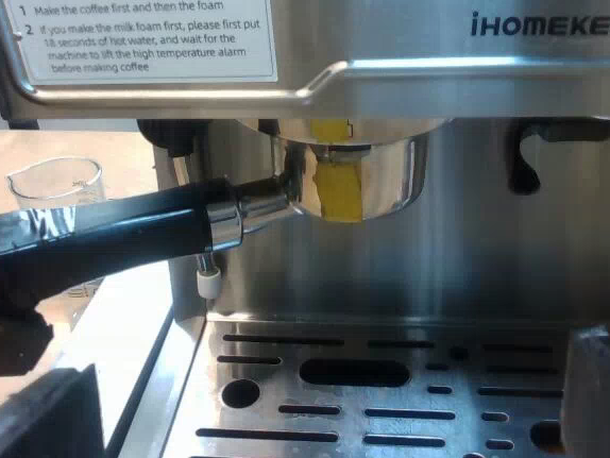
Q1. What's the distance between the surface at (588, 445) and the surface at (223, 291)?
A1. 0.288m.

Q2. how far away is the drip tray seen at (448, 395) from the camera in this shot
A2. 0.315m.

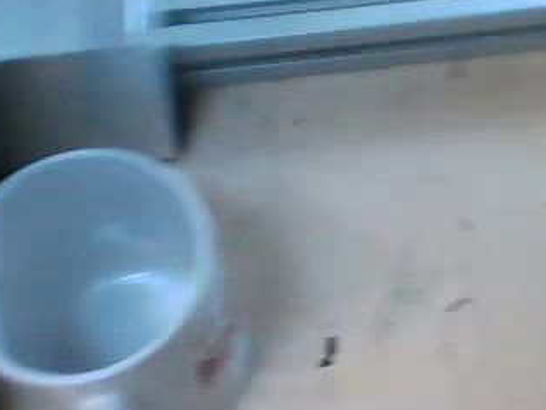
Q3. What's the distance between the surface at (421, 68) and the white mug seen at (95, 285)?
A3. 0.176m.

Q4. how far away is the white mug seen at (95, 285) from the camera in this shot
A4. 0.413m.

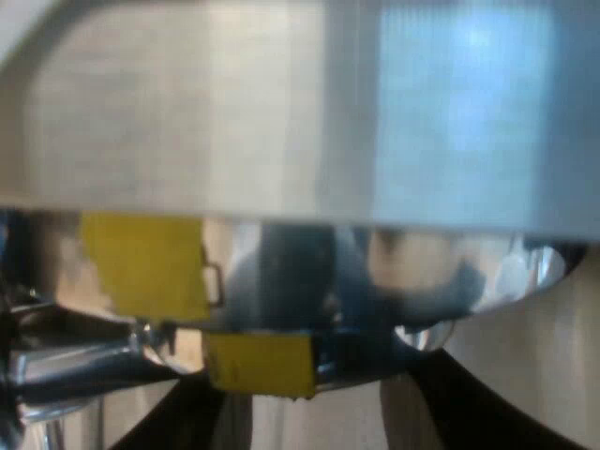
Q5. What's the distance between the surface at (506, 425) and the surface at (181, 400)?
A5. 0.044m.

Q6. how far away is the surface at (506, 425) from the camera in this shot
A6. 0.072m.

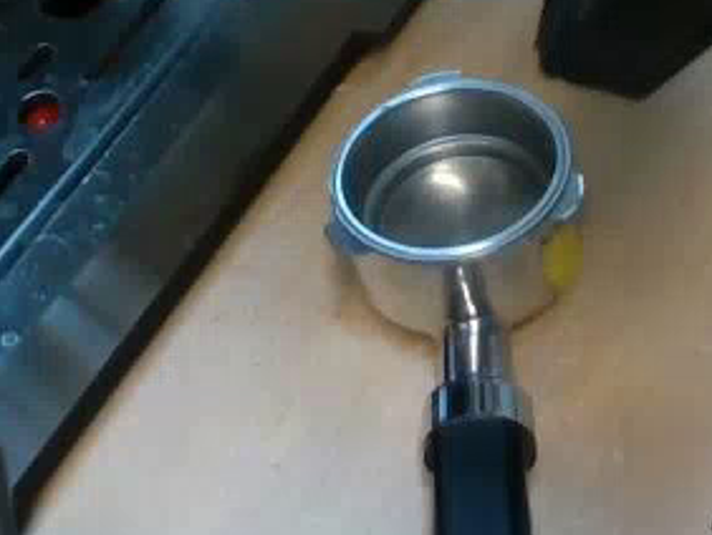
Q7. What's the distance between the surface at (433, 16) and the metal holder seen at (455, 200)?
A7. 0.085m.

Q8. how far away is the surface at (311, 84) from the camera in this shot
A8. 0.412m.

